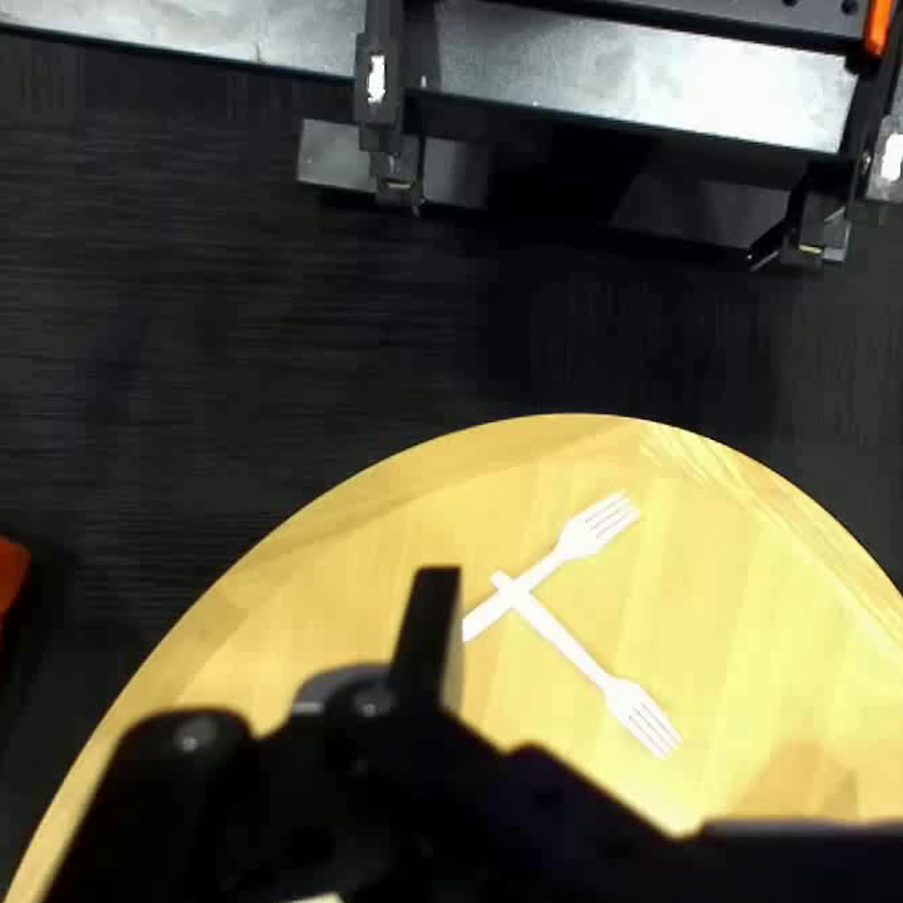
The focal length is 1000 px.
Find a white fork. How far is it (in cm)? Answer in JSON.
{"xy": [630, 704], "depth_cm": 65.6}
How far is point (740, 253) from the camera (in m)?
1.19
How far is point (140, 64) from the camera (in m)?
1.12
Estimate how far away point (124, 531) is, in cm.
116.4
